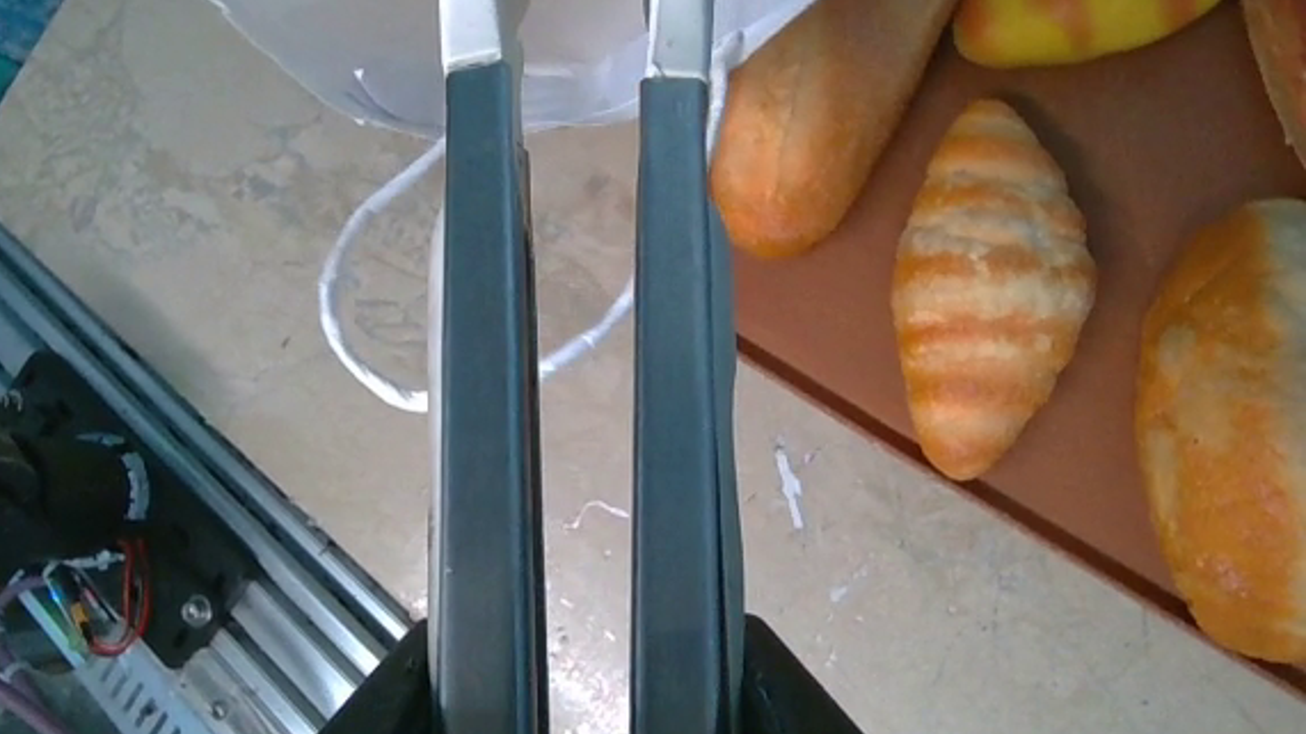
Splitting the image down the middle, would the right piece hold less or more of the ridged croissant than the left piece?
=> more
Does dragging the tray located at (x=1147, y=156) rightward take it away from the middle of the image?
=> yes
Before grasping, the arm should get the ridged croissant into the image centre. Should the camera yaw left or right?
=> right
